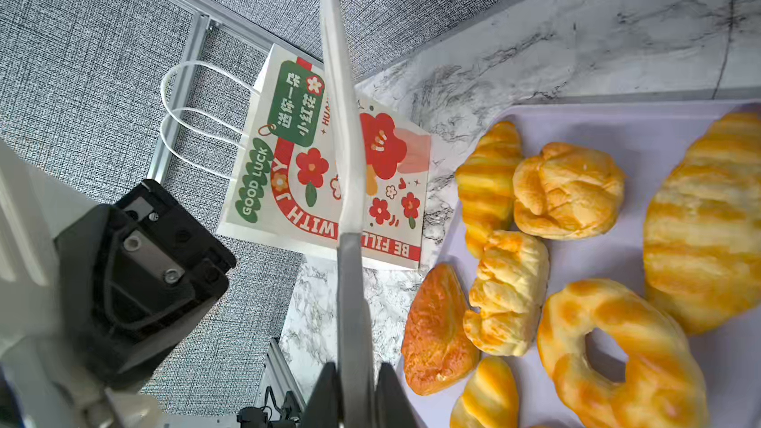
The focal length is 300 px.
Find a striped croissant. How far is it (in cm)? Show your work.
Location: (485, 186)
Edge pixels: (473, 255), (496, 123)
Size in the image = √((496 − 473)² + (255 − 123)²) = 134 px
Physical size ≈ 14.5 cm
Depth = focal length × physical size / size in the image = 300 × 14.5 / 134 = 32.5 cm
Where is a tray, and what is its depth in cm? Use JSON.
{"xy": [635, 124], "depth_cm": 25.8}
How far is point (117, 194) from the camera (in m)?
0.688
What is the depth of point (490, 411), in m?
0.277
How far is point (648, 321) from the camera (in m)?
0.186
